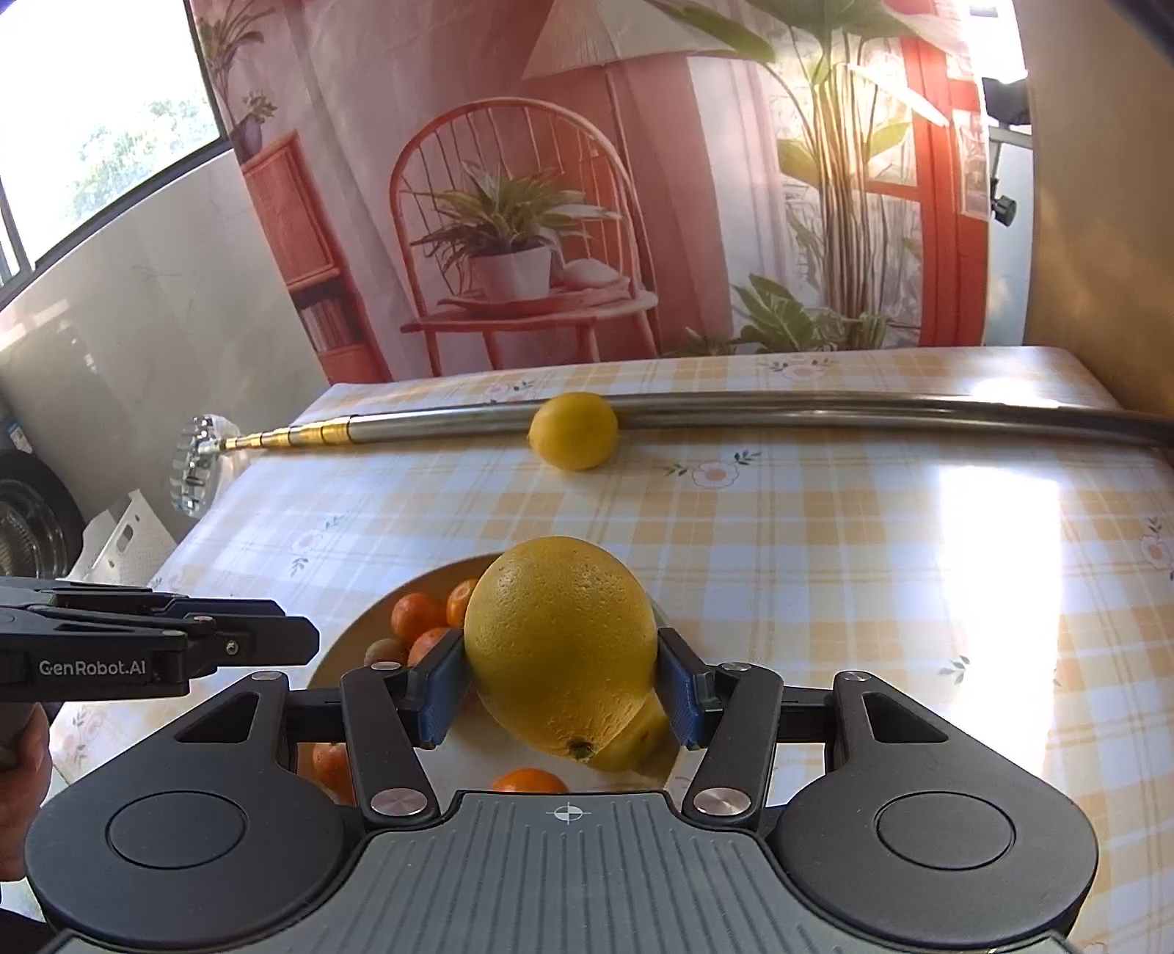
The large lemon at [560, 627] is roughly 1.9 inches across.
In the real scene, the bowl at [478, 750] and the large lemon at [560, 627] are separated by 6.3 inches, point to point.
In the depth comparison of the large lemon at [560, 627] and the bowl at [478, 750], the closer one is the large lemon.
